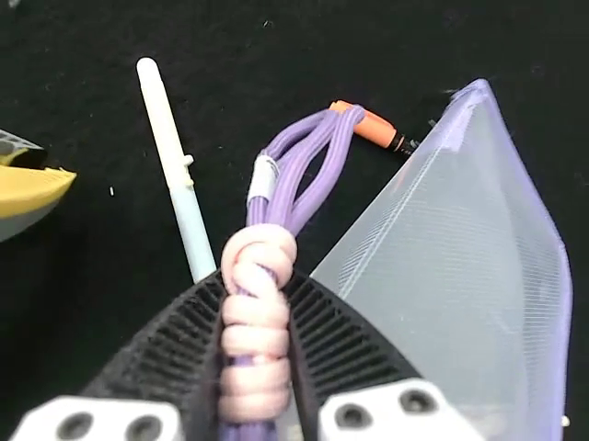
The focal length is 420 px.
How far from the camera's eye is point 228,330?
3.41 inches

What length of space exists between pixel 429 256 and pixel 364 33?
0.585 feet

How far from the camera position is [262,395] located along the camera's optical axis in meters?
0.083

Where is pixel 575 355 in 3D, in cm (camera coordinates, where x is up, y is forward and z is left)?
(-7.8, 23.3, -16.0)

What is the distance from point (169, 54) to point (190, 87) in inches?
1.04

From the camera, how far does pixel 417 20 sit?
12.01 inches

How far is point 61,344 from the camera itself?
189 mm

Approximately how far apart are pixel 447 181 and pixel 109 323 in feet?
0.568

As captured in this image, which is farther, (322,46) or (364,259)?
(322,46)

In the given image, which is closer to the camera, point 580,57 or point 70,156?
point 70,156

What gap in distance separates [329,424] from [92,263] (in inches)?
6.91

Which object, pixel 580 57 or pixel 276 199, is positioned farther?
pixel 580 57

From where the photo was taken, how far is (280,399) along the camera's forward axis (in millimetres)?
84

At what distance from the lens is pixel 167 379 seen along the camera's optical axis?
68 mm

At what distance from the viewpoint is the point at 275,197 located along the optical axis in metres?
0.103

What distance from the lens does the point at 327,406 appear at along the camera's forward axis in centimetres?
6.4

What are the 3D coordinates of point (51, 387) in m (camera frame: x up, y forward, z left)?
(-0.075, 0.183, 0.104)
